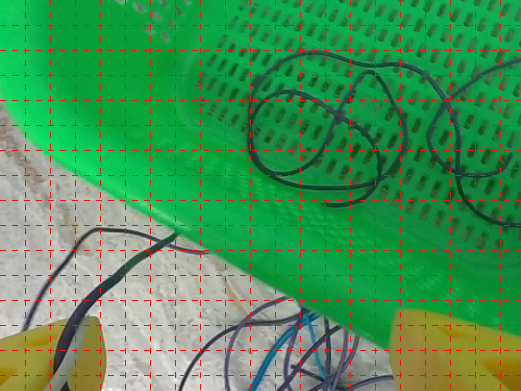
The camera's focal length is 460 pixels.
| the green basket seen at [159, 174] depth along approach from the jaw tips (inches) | 2 |
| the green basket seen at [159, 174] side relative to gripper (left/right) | left |
